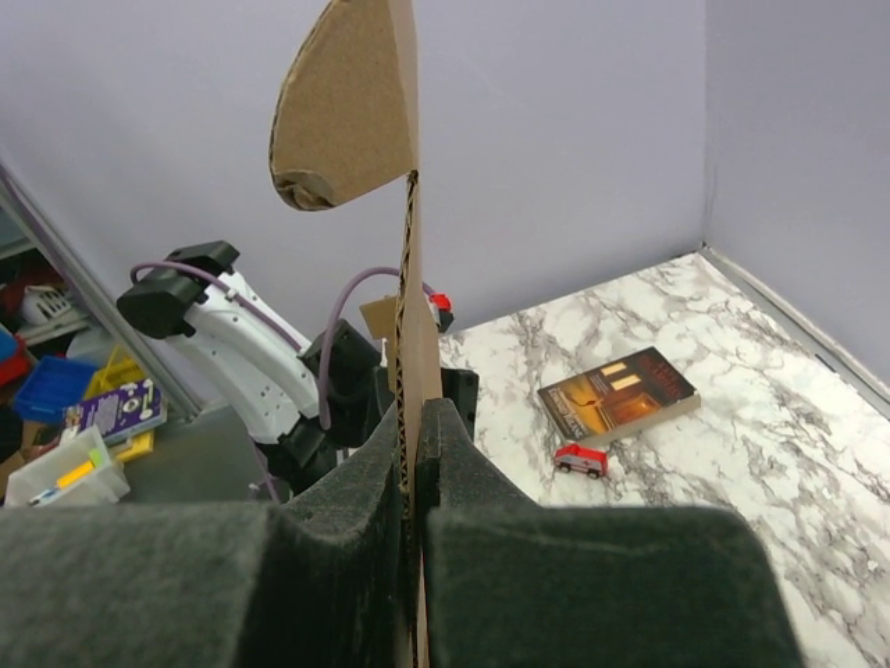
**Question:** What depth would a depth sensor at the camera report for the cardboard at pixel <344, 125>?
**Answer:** Approx. 124 mm

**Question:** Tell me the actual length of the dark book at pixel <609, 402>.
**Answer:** Approx. 197 mm

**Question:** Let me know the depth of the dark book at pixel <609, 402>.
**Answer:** Approx. 789 mm

